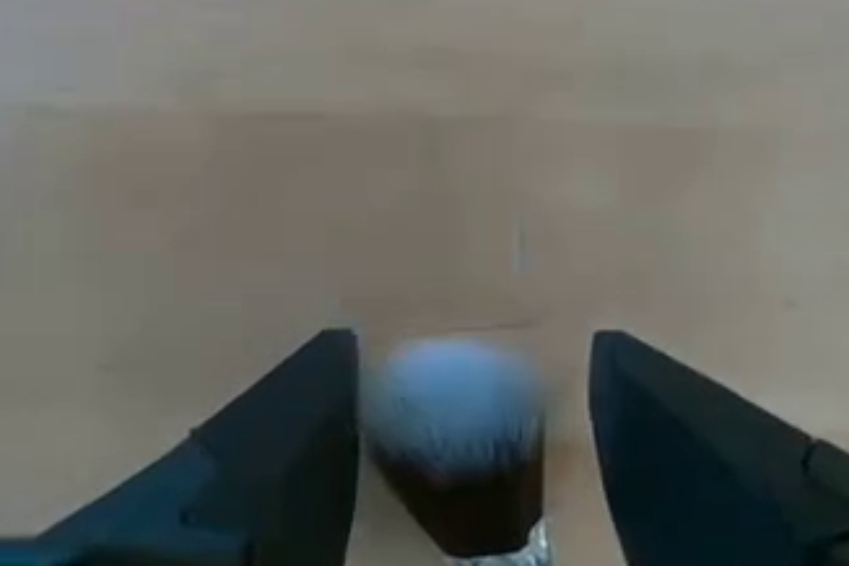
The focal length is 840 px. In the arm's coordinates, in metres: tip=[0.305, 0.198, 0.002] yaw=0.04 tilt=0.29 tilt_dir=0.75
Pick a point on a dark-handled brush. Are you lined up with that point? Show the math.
Dark-handled brush: at (460, 440)
Going straight down, the gripper lands at: (492, 373)
Gap right in the image ≈ -0.005 m
Gap up in the image ≈ -0.006 m
Image right, in the arm's axes = (cos(yaw), sin(yaw)) = (cos(0.04), sin(0.04)) = (0.999, 0.040)
Image up, in the arm's axes = (-sin(yaw), cos(yaw)) = (-0.040, 0.999)
Move = gap right * image right + gap up * image up = -0.005 * (0.999, 0.040) + (-0.006) * (-0.040, 0.999) = (-0.005, -0.006) m
Goal = tip + move = (0.305, 0.198) + (-0.005, -0.006) = (0.300, 0.192) m
Distance to move = sqrt((-0.005)^2 + (-0.006)^2) = 0.008 m
Lined up (within 0.02 m)? 0.008 < 0.02, so yes
